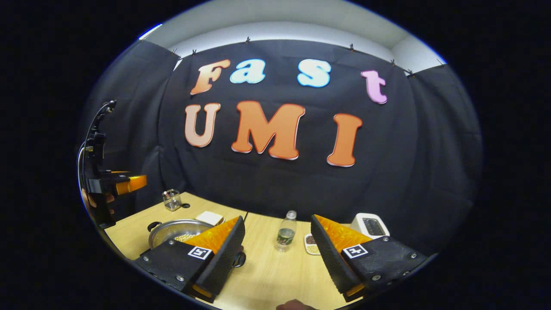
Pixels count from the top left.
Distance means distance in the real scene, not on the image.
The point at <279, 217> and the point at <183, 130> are 33.3 inches apart.
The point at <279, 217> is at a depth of 29.2 inches.
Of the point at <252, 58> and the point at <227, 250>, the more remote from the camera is the point at <252, 58>.
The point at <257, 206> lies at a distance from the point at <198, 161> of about 18.4 inches.
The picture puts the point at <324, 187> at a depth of 26.4 inches.
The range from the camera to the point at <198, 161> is 29.1 inches.
